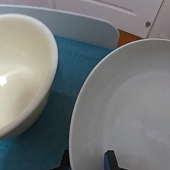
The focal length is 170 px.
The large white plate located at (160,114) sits 15 centimetres from the camera.
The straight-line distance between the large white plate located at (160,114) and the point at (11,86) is 15 centimetres.
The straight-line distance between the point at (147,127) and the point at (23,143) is 12 centimetres.
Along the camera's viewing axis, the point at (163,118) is 15 centimetres out.
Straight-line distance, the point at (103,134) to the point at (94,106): 2 centimetres.
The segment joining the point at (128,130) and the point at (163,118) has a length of 4 centimetres.
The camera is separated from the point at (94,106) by 13 centimetres.
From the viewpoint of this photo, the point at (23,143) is 15 centimetres away.
